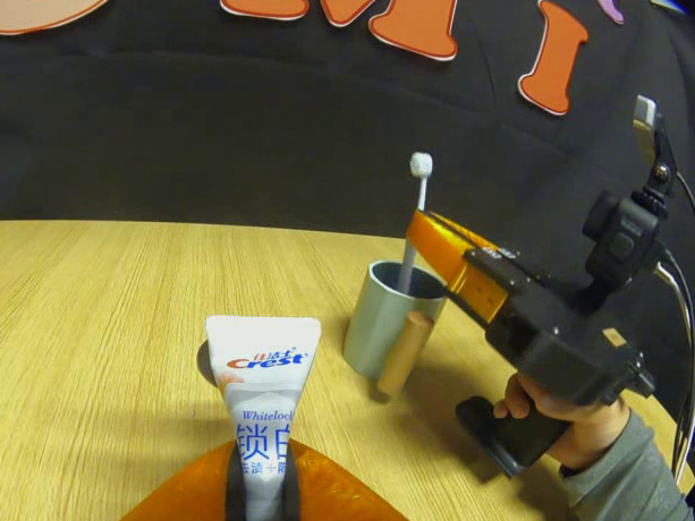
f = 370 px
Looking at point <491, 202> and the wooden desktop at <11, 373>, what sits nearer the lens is the wooden desktop at <11, 373>.
